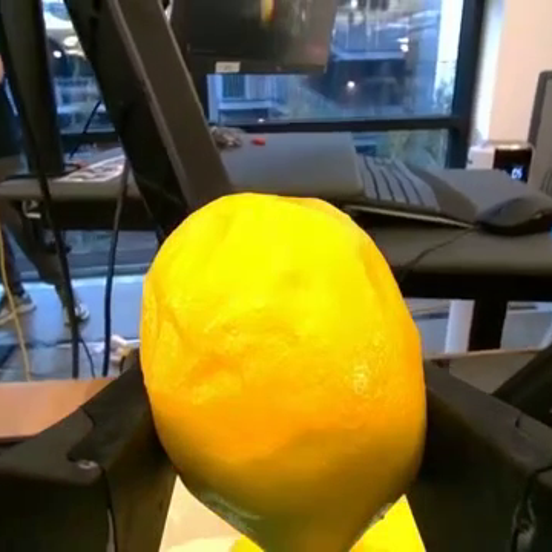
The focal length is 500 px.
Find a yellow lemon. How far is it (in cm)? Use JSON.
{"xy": [282, 344], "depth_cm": 7.5}
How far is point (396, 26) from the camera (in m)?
2.714
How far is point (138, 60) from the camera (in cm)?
25.6
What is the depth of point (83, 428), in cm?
6.8
